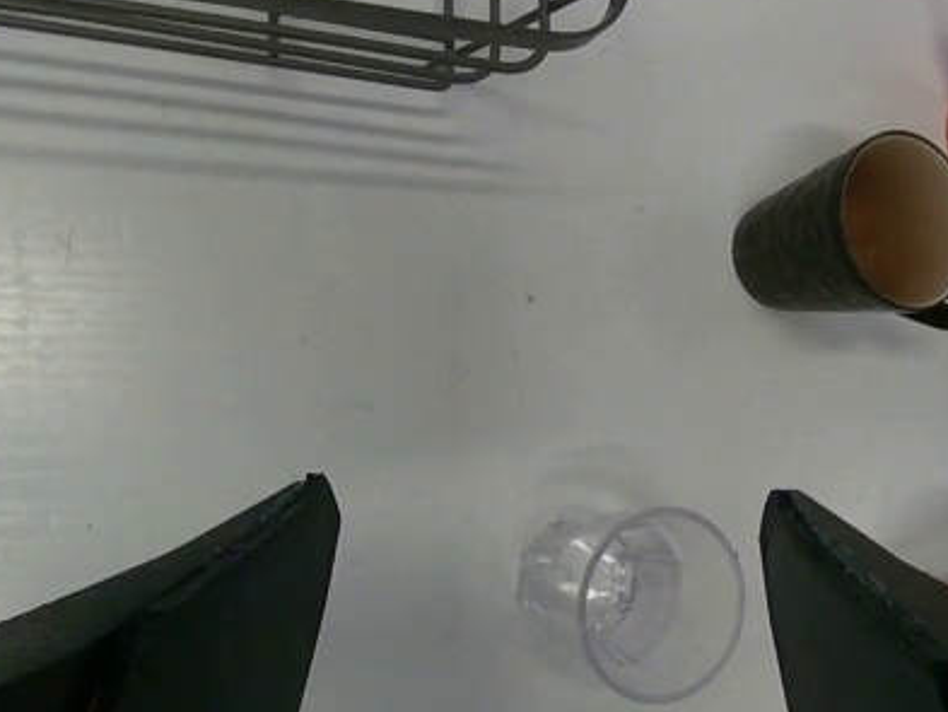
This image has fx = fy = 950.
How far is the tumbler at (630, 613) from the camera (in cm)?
37.9
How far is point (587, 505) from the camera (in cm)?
37.7
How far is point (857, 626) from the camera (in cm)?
10.0
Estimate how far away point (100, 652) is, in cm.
8.2
